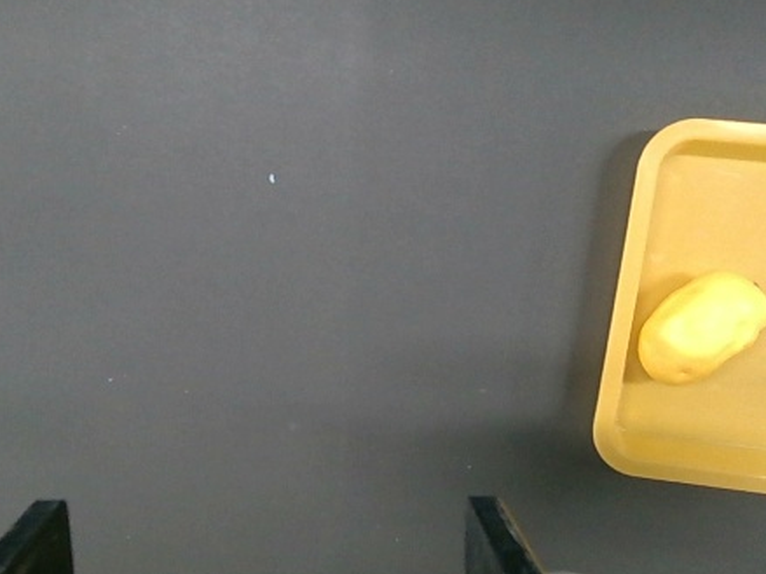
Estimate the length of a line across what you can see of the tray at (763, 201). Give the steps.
Real size ≈ 26.8 cm
Edges: (727, 487), (756, 124)
Size in the image = √((756 - 727)² + (487 - 124)²) = 364 px
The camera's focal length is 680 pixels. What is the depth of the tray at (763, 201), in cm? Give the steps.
Distance from the camera = focal length × real size / size in the image = 680 × 26.8 / 364 = 50.1 cm
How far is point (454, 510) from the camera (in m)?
0.561
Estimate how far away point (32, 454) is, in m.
0.602
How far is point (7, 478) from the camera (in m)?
0.610
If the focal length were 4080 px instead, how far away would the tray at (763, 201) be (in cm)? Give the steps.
Distance from the camera = focal length × real size / size in the image = 4080 × 26.8 / 364 = 300.4 cm
